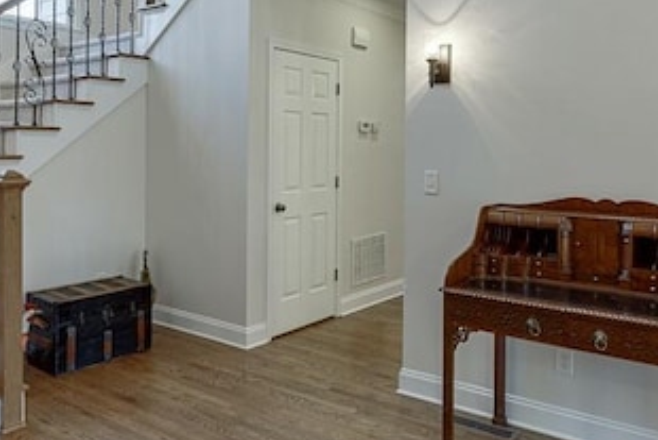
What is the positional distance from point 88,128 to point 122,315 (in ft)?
4.43

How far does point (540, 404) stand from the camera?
336 centimetres

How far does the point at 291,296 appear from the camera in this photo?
493 cm

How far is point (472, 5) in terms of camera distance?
332 centimetres

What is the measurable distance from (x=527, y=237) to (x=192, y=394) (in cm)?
203

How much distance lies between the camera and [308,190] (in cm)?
499

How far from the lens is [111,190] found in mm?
4788

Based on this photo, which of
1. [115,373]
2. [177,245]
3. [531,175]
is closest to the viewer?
[531,175]

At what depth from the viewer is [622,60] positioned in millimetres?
2934

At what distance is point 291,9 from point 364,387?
8.69 feet

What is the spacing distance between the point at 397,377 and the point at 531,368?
0.93 meters

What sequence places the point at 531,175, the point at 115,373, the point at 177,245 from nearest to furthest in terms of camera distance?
the point at 531,175 → the point at 115,373 → the point at 177,245

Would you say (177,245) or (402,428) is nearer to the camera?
(402,428)

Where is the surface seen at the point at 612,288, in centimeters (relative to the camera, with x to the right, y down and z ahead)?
(122, 28, 285)

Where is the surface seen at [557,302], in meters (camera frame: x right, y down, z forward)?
(0.93, 0.32, 2.69)

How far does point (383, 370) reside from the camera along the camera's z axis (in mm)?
4176

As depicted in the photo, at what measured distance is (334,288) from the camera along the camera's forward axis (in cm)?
537

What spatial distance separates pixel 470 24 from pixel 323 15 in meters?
1.89

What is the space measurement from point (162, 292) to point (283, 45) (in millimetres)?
2091

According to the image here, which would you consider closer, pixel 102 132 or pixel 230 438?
pixel 230 438

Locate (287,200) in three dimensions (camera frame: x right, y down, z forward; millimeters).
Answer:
(-305, -157, 4787)

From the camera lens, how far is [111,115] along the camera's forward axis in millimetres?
4726

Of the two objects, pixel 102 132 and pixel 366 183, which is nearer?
pixel 102 132
